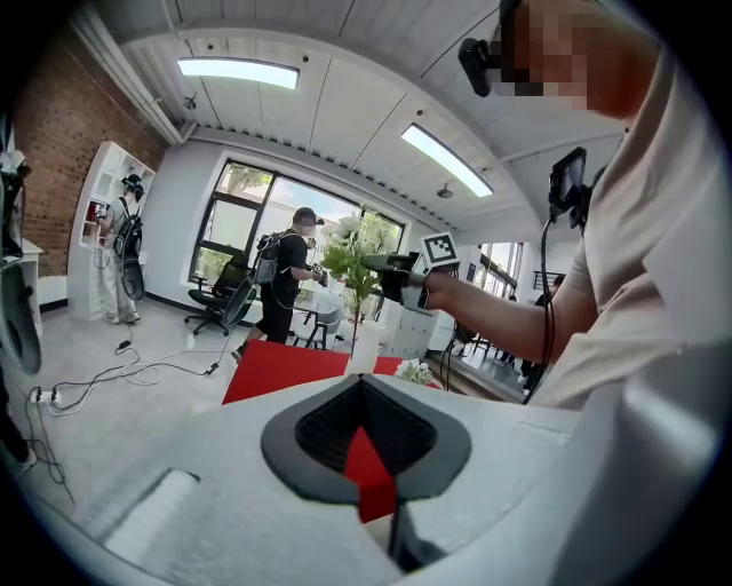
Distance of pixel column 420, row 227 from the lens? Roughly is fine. 11ft
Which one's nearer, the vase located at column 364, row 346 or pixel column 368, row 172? The vase located at column 364, row 346
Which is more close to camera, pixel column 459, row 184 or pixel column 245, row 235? Pixel column 459, row 184
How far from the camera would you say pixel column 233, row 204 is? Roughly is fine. 8ft
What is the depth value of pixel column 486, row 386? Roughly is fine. 7ft
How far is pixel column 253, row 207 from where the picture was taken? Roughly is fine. 8ft
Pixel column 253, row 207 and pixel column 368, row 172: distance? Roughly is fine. 7ft
